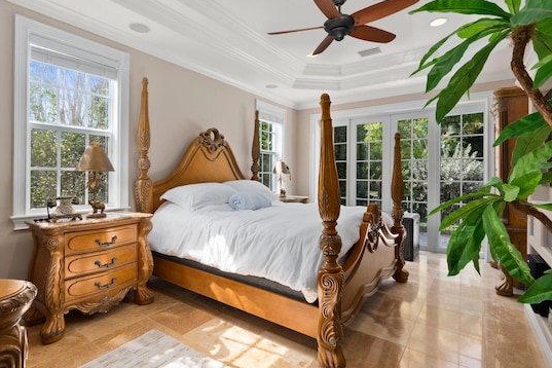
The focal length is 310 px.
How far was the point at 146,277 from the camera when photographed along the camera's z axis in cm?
263

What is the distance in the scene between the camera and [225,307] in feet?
8.67

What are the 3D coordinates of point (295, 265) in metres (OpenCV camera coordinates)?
(0.12, 0.52, 1.97)

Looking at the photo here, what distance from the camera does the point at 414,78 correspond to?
4486mm

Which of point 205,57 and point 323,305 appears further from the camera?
point 205,57

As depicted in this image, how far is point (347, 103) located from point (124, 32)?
3.72 meters

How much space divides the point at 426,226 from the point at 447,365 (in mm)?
3231

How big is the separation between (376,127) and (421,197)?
1339mm

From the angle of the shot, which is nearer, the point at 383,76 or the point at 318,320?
the point at 318,320

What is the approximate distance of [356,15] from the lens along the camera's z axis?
94.0 inches

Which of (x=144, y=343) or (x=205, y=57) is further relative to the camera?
(x=205, y=57)

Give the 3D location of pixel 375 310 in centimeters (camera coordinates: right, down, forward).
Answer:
(84, 108, 270)

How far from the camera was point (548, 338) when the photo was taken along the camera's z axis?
202 centimetres

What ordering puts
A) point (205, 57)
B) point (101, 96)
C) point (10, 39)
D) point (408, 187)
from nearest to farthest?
point (10, 39) → point (101, 96) → point (205, 57) → point (408, 187)

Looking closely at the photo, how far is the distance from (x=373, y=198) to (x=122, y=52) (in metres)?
4.27

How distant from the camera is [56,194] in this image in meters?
2.54

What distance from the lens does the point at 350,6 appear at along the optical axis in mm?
2980

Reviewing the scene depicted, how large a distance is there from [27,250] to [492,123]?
5.43 m

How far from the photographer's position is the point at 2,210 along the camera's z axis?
7.14ft

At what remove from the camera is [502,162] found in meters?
3.36

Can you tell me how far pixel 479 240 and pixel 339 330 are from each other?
4.50ft

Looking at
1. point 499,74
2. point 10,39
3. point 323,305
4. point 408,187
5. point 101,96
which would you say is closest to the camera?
point 323,305

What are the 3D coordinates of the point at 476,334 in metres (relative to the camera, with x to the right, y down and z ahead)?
(1.45, 1.10, 2.36)
